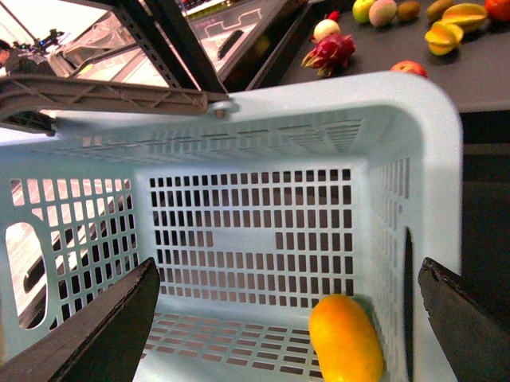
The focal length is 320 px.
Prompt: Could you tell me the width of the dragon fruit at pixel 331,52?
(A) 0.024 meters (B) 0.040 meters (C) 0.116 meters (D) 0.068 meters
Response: C

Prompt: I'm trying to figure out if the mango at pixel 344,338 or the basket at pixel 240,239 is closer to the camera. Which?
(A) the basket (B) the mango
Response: B

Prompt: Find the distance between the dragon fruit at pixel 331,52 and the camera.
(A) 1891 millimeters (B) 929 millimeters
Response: B

